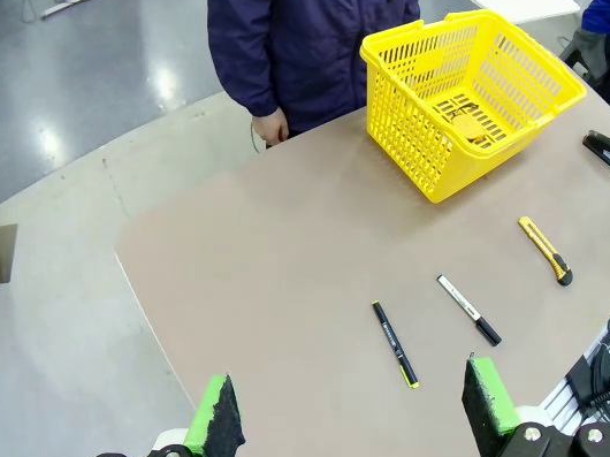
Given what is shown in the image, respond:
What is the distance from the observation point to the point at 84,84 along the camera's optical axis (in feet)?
6.535

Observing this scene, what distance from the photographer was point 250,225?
0.632 m

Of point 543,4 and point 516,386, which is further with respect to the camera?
point 543,4

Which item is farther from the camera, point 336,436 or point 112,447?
point 112,447

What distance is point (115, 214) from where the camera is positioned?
5.312ft

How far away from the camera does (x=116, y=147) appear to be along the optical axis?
5.865 feet

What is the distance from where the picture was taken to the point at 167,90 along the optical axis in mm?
1989

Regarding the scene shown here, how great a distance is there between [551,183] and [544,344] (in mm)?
335

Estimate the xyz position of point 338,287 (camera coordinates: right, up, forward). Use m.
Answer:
(0.049, -0.084, 0.593)

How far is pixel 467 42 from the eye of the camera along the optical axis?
0.703m

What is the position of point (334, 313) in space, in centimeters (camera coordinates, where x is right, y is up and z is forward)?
(4.1, -11.9, 57.4)

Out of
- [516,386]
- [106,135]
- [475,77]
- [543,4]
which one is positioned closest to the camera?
[516,386]

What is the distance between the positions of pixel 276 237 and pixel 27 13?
3207 millimetres

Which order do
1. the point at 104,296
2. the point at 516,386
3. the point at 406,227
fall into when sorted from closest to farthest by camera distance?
the point at 516,386 < the point at 406,227 < the point at 104,296

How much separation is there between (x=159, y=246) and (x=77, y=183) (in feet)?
4.477

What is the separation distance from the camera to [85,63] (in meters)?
2.077

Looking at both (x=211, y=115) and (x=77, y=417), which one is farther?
(x=211, y=115)

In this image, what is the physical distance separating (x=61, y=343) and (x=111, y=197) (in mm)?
649

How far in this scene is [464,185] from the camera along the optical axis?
0.666 m

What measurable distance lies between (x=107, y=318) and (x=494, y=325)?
1329mm

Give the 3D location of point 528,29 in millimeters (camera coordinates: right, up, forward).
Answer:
(1743, 1601, 2698)

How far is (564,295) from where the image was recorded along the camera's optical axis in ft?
2.002

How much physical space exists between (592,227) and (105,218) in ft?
5.499
